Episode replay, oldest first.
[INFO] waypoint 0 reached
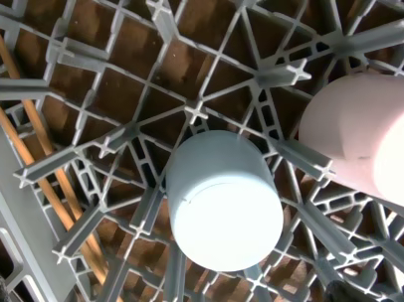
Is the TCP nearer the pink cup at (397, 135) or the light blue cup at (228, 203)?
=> The light blue cup.
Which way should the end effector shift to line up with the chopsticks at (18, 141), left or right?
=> Left.
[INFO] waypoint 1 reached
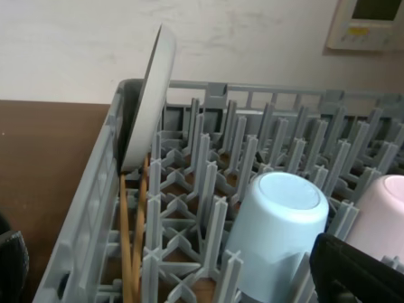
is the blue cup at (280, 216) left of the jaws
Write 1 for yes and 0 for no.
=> 0
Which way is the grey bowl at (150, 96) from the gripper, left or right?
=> Left.
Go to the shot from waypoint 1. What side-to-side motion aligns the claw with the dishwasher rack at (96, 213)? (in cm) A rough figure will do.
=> Left by 6 cm.
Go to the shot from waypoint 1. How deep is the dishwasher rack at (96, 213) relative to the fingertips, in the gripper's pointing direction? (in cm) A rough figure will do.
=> 13 cm.
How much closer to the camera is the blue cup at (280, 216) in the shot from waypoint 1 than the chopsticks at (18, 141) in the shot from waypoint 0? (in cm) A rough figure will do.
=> 5 cm.
